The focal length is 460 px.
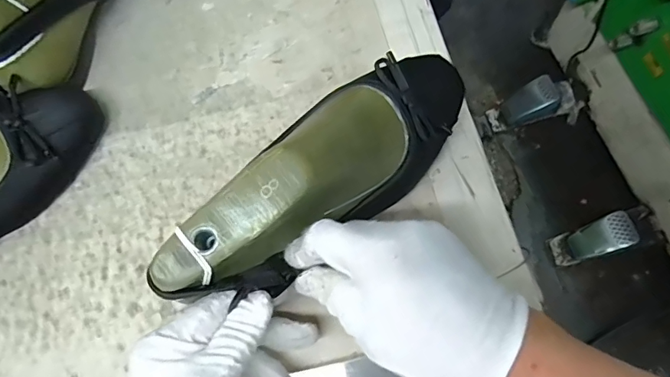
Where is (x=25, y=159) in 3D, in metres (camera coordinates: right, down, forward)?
(-0.225, -0.021, 0.341)

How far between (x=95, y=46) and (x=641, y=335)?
4.163 feet

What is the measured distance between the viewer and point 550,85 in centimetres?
118.9

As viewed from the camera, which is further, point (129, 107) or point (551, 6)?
point (551, 6)

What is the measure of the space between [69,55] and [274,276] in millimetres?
274

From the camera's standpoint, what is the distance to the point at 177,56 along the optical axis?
415 millimetres

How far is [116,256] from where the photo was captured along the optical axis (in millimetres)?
345

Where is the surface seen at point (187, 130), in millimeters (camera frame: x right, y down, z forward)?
(-122, -48, 385)

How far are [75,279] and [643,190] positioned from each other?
119.9 centimetres

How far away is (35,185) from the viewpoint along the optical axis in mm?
351

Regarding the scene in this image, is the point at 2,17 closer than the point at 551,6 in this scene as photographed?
Yes

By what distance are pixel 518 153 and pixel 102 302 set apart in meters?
1.193

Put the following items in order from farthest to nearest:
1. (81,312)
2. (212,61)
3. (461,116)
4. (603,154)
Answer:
(603,154) → (212,61) → (461,116) → (81,312)

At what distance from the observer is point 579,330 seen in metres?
1.133

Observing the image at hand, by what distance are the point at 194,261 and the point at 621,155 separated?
47.09 inches

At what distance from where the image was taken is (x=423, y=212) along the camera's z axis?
0.343 meters

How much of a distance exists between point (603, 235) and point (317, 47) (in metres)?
0.990

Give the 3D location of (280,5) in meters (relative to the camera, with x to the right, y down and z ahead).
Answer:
(-0.050, -0.168, 0.427)

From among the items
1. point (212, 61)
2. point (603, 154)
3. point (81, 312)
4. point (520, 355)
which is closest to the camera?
point (520, 355)

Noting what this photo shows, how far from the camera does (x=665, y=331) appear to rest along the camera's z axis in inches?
41.63

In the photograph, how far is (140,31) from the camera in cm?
42.8

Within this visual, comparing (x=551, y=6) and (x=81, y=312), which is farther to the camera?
(x=551, y=6)

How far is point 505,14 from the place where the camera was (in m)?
1.353
